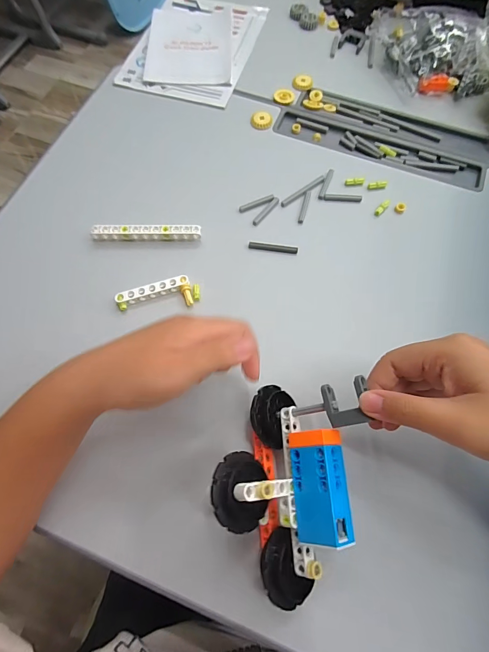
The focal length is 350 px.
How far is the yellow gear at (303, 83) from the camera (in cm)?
44.0
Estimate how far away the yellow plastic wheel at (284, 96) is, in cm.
43.0
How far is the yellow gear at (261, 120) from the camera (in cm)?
41.5
